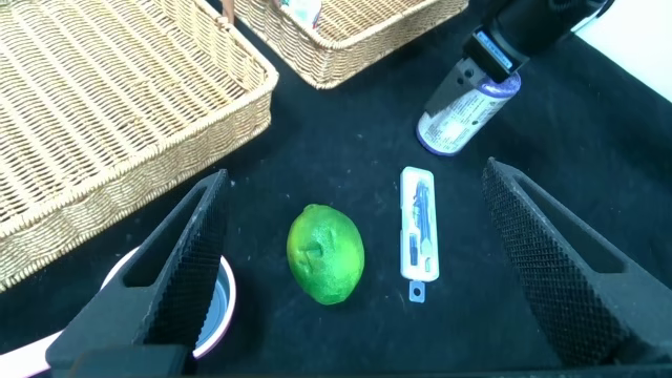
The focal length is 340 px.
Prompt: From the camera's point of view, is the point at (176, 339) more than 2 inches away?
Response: Yep

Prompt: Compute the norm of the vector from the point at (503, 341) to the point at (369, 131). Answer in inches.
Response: It's about 10 inches.

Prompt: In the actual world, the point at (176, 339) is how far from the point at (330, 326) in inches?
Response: ~9 inches

